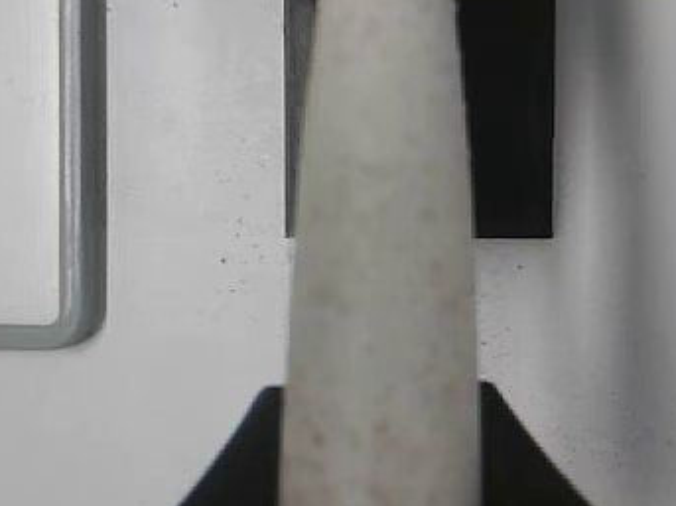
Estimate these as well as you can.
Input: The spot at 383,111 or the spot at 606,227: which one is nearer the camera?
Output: Closer: the spot at 383,111
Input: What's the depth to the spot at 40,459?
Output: Close to 12.0 in.
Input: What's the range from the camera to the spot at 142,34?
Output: Somewhere near 11.5 in.
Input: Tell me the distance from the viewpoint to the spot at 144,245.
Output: Approximately 11.7 in.
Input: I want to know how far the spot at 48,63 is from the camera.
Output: Roughly 11.4 in.
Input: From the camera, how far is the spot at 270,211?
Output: The spot at 270,211 sits about 11.4 in away.
